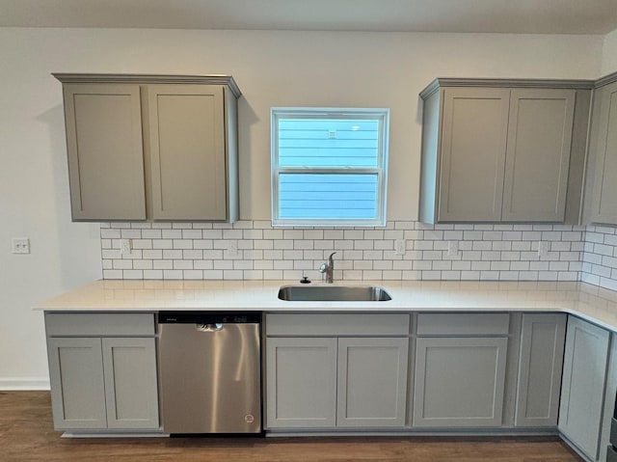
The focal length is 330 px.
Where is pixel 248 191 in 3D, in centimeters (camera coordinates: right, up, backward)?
(-47, 31, -255)

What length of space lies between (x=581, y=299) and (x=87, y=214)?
10.9 feet

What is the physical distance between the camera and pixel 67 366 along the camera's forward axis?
202 centimetres

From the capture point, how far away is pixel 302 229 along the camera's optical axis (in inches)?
102

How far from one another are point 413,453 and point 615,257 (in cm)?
197

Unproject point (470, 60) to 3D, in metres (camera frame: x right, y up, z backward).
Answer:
(1.22, 1.28, -2.47)

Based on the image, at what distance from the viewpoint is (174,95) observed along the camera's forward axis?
6.96 feet

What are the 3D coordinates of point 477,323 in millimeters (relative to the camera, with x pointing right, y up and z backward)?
(1040, -569, -2033)

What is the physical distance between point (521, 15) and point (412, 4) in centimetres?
79

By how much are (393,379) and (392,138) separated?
170 centimetres

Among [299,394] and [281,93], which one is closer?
[299,394]

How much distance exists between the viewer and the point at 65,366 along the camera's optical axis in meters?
2.02

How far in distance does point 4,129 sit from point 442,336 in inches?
134

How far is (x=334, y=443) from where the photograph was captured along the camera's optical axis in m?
2.11

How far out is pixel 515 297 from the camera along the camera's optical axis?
2178mm

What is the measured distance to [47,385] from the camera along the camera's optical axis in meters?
2.67

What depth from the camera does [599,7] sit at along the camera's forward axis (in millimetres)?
2102

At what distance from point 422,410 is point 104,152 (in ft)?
8.65

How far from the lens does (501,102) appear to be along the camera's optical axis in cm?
219

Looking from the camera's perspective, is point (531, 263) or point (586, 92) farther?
point (531, 263)

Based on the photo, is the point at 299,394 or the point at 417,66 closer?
the point at 299,394
